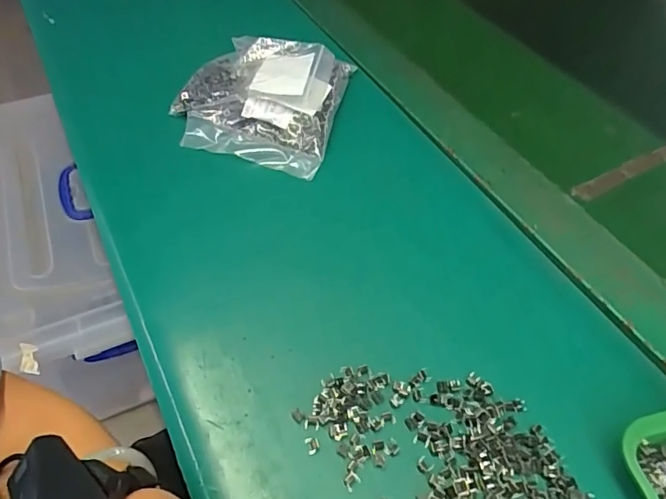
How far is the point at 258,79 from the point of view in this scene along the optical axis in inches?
17.48

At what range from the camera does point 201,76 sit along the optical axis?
18.34 inches

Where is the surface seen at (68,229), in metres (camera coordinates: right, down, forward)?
(-0.481, -0.036, 0.854)

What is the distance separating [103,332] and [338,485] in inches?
21.54

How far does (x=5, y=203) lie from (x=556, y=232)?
92.5cm

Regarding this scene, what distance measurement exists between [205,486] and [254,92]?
0.321 m

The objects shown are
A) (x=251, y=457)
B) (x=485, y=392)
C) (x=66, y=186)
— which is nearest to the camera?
(x=251, y=457)

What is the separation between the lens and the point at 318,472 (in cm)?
28.3

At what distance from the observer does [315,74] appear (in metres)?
0.458

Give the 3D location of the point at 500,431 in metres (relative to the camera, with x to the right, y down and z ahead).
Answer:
(0.100, 0.109, 0.303)

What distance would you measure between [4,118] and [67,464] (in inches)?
36.57

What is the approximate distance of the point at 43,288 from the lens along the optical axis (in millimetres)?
738

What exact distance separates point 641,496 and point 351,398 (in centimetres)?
16.3

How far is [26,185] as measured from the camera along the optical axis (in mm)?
888

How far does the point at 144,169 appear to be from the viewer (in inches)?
18.01

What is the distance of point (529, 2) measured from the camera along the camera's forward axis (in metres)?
1.153

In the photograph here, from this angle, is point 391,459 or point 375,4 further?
point 375,4

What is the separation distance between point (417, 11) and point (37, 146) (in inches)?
30.93

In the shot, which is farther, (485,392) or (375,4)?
(375,4)

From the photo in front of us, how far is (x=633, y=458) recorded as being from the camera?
0.286 m

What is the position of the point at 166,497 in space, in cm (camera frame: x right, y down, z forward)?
(-8.6, 12.8, 24.5)

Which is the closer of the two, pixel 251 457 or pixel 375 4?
pixel 251 457

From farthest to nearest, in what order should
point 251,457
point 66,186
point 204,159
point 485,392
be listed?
point 66,186 → point 204,159 → point 485,392 → point 251,457
